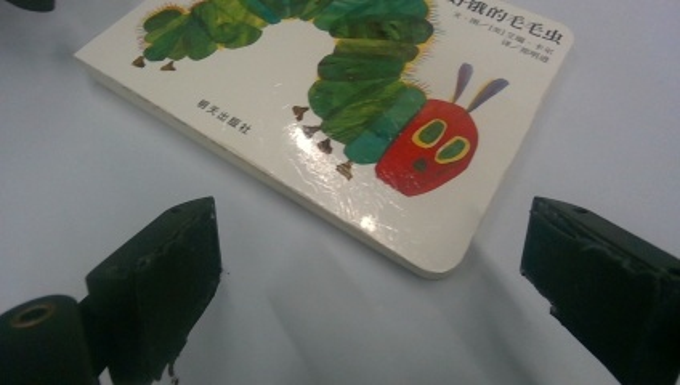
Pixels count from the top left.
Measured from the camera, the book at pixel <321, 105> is 138 millimetres away.
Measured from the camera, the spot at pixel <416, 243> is 112 millimetres away.
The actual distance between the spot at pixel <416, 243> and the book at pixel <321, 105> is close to 65 millimetres.
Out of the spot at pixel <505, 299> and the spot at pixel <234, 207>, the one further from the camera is the spot at pixel <234, 207>.
